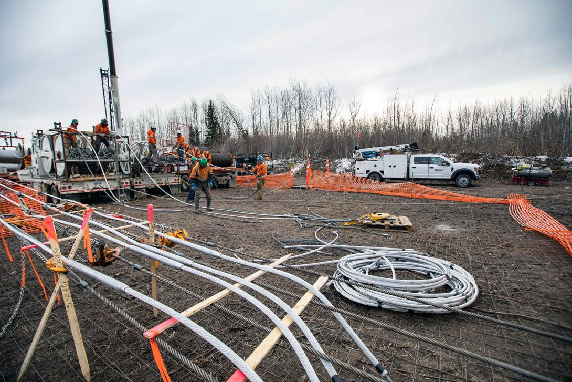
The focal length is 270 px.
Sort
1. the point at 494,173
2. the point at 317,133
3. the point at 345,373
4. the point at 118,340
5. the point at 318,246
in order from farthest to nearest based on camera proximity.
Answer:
the point at 317,133 > the point at 494,173 > the point at 318,246 > the point at 118,340 > the point at 345,373

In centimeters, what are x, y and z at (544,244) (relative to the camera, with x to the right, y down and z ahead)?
(493, 102, 505)

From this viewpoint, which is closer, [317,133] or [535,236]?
[535,236]

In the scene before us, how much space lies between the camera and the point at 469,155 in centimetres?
2305

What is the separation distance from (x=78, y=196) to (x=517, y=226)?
44.8ft

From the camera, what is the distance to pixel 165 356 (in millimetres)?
2482

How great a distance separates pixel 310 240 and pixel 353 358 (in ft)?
9.94

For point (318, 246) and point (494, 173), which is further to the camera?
point (494, 173)

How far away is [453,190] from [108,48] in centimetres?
1765

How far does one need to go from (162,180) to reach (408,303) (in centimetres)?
1190

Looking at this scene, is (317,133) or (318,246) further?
(317,133)

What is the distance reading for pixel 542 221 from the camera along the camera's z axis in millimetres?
6512

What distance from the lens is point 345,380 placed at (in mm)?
2148

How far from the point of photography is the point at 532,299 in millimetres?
3182

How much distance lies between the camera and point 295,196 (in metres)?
12.4

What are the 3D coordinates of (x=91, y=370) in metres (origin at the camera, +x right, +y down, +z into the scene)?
(-1.69, 1.55, 2.30)

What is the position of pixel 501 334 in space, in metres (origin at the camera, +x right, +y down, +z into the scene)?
(2.15, 1.43, 2.64)

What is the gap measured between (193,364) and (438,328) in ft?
8.09

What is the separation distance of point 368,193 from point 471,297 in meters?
10.3

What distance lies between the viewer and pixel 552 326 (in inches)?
107

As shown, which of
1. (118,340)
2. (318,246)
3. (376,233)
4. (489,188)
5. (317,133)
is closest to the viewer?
(118,340)

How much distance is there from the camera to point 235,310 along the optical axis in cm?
314

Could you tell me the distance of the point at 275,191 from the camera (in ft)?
48.3
